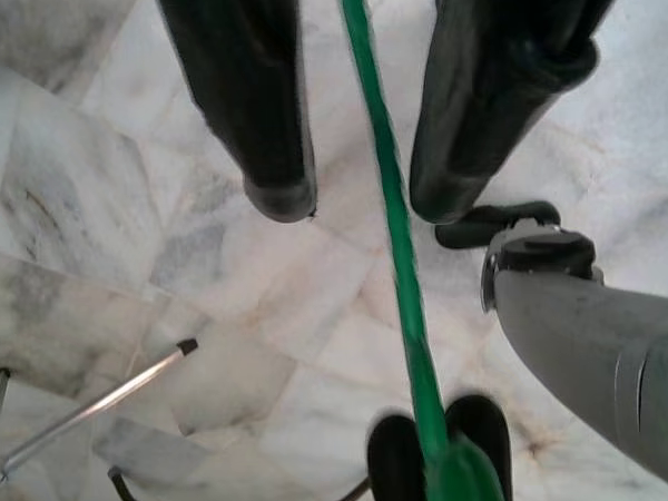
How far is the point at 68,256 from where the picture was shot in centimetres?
83.1

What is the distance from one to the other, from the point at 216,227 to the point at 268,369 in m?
0.295

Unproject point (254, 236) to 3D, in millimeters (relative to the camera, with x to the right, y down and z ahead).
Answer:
(-138, -24, 772)

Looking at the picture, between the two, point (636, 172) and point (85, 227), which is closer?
point (636, 172)

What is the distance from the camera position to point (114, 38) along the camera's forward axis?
0.689 m

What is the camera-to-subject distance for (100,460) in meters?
1.000

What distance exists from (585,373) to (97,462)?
1.106m

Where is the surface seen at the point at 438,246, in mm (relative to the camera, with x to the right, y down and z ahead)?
(172, -6, 738)

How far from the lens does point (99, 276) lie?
83.7 centimetres

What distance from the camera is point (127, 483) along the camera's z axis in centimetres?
101.6

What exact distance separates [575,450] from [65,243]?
1.056m

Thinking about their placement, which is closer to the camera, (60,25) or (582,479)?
(60,25)

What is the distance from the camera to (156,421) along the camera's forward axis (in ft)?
3.096

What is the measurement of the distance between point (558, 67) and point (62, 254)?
0.935m

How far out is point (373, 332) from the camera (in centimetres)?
80.8

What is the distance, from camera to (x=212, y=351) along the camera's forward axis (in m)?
0.863

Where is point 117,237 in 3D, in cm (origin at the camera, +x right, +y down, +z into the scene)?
(-39.5, -2.3, 80.5)

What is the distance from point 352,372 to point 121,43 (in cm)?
68.4

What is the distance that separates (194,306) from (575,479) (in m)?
0.832

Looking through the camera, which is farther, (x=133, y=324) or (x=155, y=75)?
(x=133, y=324)

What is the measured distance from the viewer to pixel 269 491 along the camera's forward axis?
38.57 inches
